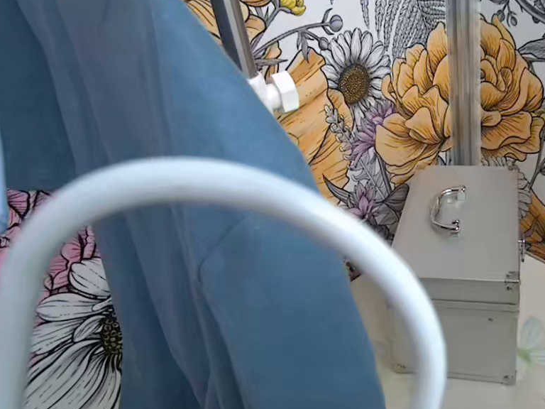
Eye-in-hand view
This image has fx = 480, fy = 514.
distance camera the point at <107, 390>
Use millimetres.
666
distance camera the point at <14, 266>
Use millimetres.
75
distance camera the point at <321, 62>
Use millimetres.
650
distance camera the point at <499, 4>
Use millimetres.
660
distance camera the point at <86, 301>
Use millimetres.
617
